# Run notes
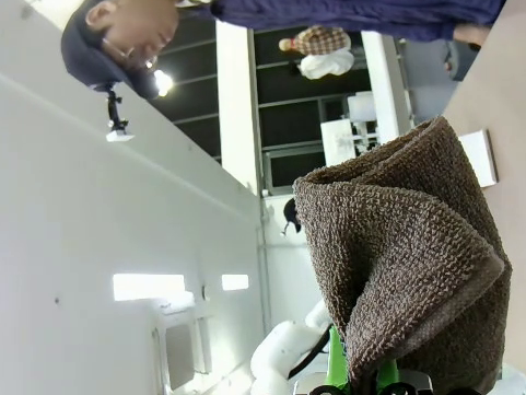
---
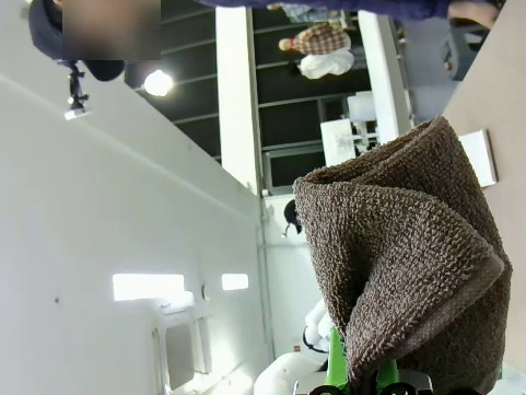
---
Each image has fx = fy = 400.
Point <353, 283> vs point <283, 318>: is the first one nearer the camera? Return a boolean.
True
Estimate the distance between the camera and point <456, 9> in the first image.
0.59 m
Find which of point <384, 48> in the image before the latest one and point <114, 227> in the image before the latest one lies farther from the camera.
Point <114, 227> in the image before the latest one
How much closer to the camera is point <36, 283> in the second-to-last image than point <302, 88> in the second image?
4.99 m
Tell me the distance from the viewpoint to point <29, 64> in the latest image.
1.94 m
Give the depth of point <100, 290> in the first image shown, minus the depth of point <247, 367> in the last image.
-2.28 m
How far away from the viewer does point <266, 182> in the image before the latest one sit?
6.86 m
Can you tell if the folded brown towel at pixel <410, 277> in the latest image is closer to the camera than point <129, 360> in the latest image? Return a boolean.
True
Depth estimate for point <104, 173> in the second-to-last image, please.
2.58 m
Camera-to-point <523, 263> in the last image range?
0.55 m
